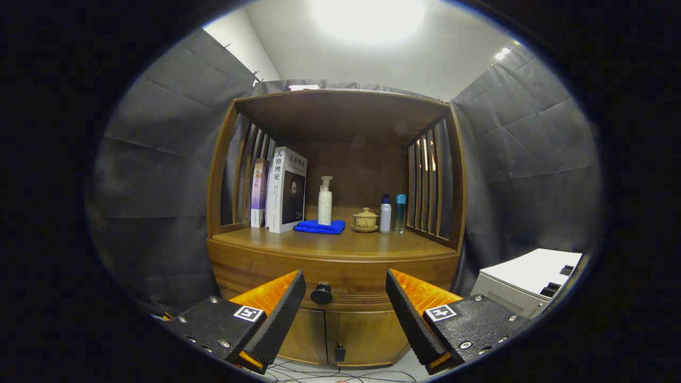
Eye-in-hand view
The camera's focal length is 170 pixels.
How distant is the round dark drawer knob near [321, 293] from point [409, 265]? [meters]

~0.17 m

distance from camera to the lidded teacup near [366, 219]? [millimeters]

~518 mm

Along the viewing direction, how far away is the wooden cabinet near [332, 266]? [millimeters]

~284 mm

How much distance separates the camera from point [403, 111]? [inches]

~15 in

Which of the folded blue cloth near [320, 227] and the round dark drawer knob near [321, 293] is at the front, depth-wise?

The round dark drawer knob

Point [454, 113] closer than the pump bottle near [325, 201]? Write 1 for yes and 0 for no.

1

